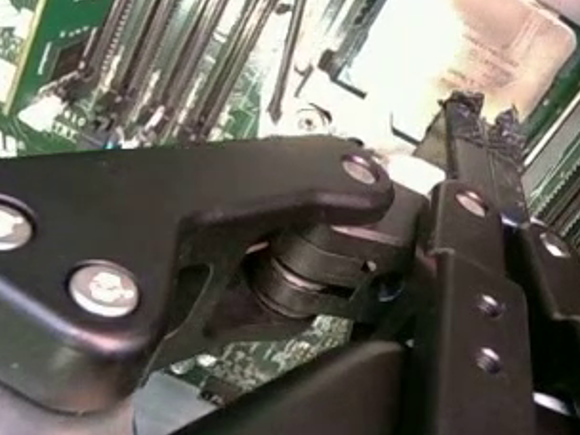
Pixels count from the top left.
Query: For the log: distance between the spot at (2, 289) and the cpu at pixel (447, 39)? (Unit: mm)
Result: approx. 128 mm
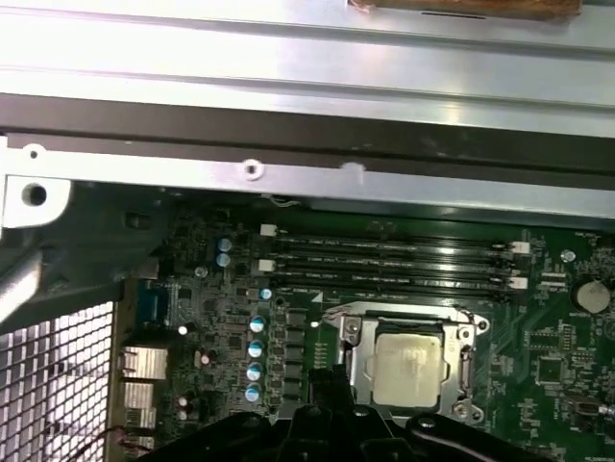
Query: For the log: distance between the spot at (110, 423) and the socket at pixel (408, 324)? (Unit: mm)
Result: approx. 174 mm
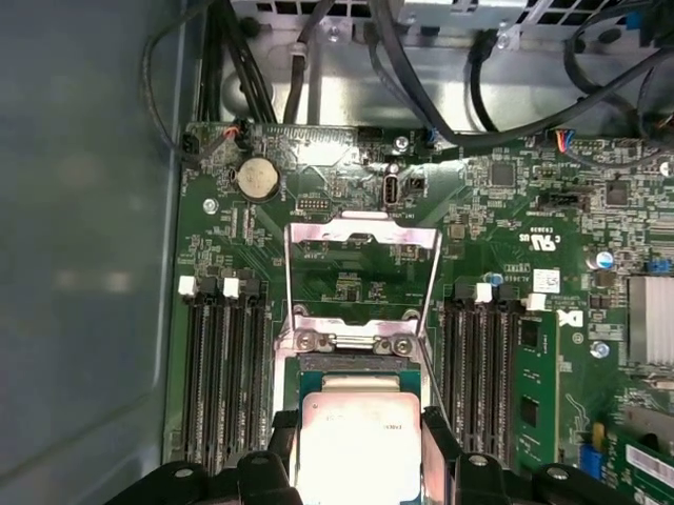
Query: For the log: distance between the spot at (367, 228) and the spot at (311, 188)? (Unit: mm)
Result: approx. 61 mm
